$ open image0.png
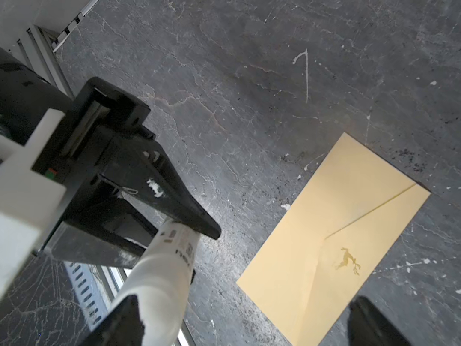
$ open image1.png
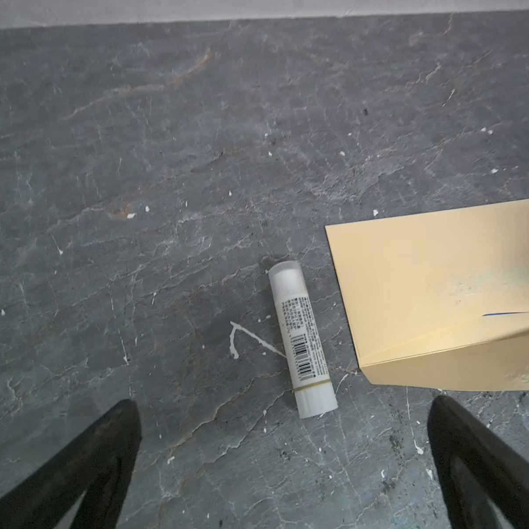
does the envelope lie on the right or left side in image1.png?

right

